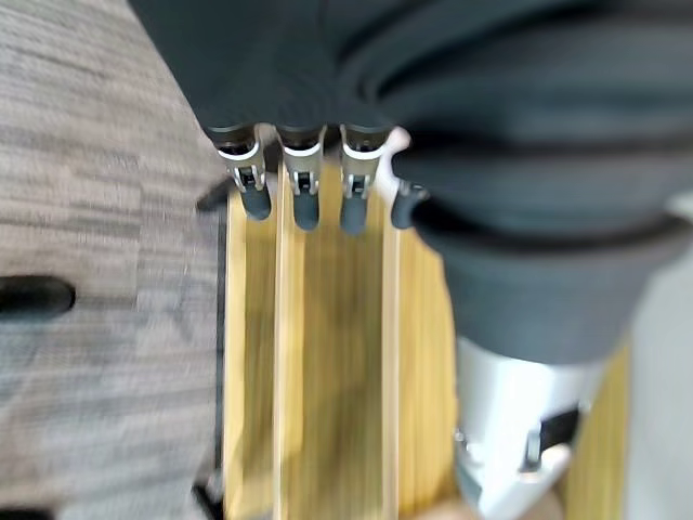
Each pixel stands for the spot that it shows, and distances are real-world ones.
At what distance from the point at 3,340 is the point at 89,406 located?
0.463 feet

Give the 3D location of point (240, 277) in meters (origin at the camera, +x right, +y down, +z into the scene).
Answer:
(-0.180, -0.004, 0.542)

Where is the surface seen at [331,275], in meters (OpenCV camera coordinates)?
(-0.027, -0.006, 0.427)

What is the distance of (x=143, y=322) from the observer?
0.539 m

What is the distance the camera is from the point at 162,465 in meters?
0.556

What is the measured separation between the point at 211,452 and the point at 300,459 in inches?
11.39

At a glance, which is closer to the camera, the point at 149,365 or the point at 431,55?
the point at 431,55

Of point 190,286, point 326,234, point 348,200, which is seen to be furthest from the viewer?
point 190,286

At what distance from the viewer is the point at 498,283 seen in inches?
2.63

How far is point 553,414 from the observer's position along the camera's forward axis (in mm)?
80

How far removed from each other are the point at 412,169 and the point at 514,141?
0.019 meters

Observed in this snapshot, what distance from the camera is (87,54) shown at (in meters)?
0.498

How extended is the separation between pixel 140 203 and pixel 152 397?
12.26 inches

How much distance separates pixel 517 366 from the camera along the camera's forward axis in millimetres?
74

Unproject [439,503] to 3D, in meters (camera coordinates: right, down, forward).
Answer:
(0.066, 0.170, 0.259)

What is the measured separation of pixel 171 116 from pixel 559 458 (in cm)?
67.4

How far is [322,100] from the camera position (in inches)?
2.94

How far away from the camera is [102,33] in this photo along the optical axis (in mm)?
508

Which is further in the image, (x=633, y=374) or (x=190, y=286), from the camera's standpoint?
(x=190, y=286)

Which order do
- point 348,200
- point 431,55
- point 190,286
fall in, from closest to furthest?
point 431,55 → point 348,200 → point 190,286

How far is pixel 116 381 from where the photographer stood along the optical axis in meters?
0.518

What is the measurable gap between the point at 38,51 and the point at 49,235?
0.261 m

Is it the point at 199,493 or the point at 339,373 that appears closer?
the point at 339,373
